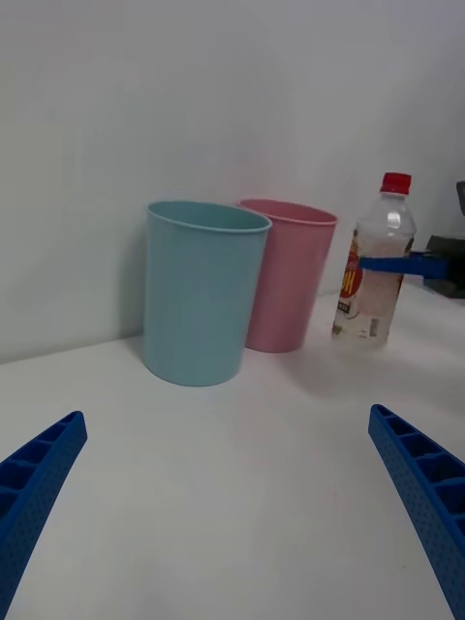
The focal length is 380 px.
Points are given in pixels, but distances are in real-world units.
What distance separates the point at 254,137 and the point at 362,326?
33.6cm

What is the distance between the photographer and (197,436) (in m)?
0.40

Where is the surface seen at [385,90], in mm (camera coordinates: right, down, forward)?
(297, -428, 728)

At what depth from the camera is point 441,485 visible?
0.10 m

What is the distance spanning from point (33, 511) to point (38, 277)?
435mm

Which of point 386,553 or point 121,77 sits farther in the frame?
point 121,77

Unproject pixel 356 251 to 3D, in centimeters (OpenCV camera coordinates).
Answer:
(17.6, -8.5, 53.4)

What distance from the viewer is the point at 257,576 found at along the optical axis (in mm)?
272

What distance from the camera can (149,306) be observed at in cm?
47.5

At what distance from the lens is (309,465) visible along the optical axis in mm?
377

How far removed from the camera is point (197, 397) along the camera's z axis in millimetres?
464

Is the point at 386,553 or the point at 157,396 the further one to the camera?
the point at 157,396

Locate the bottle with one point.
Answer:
(373, 280)

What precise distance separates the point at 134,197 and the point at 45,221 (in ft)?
0.39

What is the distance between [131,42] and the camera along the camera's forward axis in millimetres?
441

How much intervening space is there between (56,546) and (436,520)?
0.928 feet

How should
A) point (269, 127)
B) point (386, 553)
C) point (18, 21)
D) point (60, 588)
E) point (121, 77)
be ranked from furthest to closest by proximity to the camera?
point (269, 127) → point (121, 77) → point (18, 21) → point (386, 553) → point (60, 588)

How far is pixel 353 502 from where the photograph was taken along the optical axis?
13.44 inches
